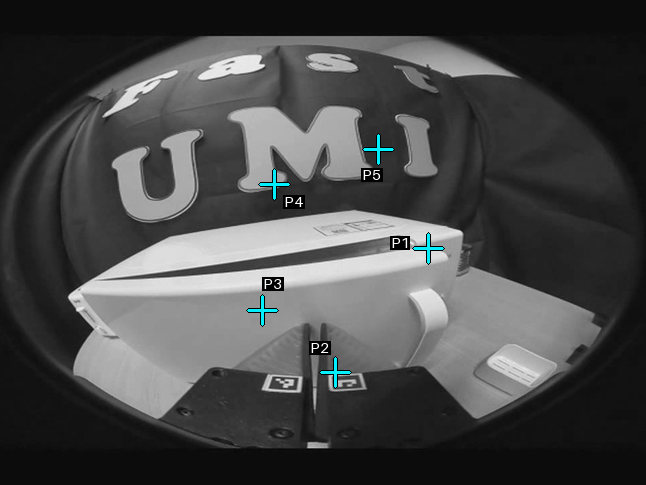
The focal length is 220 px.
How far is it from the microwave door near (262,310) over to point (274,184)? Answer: About 43.2 cm
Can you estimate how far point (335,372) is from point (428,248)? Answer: About 13.1 cm
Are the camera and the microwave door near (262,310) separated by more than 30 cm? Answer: No
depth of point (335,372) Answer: About 8.5 cm
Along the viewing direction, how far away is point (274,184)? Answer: About 49.9 cm
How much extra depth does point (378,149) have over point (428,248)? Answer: About 38.8 cm
